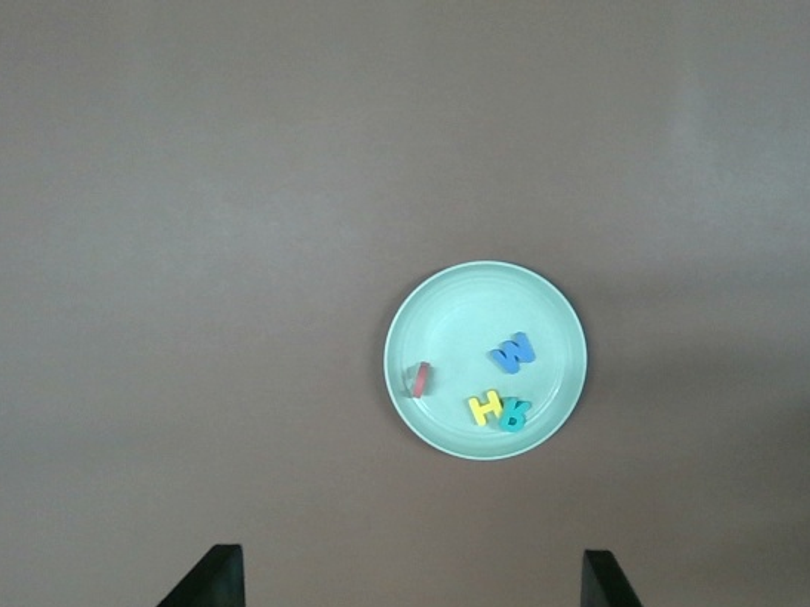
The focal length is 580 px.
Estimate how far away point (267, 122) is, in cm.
55.2
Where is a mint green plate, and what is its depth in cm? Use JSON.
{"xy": [470, 307], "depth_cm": 57.9}
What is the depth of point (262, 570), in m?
0.630
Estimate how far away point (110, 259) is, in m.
0.572
